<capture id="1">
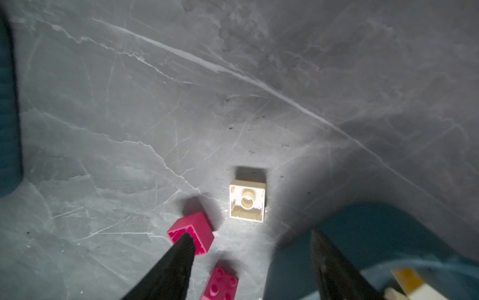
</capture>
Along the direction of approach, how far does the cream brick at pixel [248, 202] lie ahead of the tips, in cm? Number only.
5.3
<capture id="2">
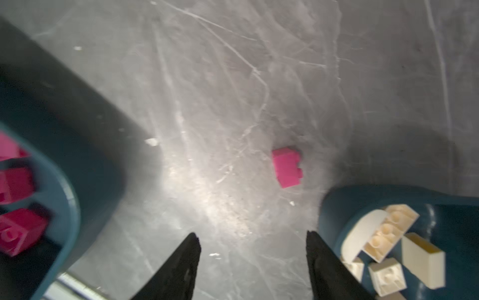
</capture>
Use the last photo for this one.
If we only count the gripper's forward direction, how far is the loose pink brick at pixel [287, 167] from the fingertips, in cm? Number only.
7.4
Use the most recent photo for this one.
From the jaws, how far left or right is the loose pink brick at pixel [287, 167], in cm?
3.8 right
